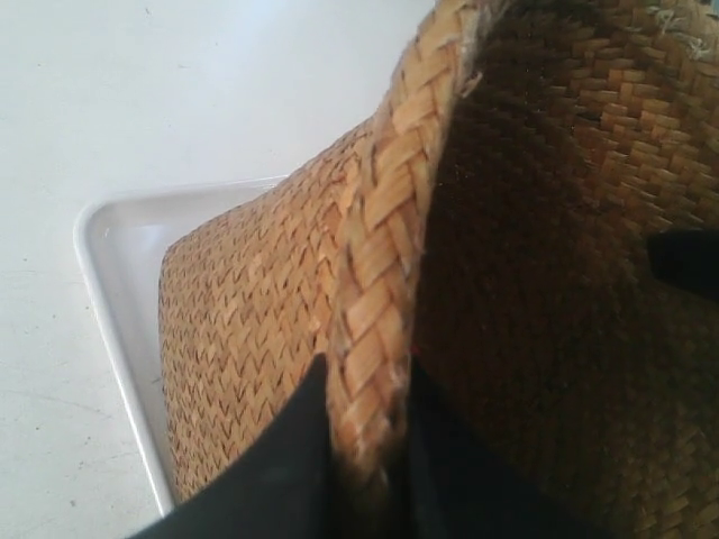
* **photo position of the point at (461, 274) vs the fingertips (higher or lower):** Higher
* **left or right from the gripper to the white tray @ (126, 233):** Left
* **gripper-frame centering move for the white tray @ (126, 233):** Left 14.5 cm, down 4.3 cm
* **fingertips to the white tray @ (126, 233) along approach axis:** 22.5 cm
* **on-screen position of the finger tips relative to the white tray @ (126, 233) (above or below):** Below
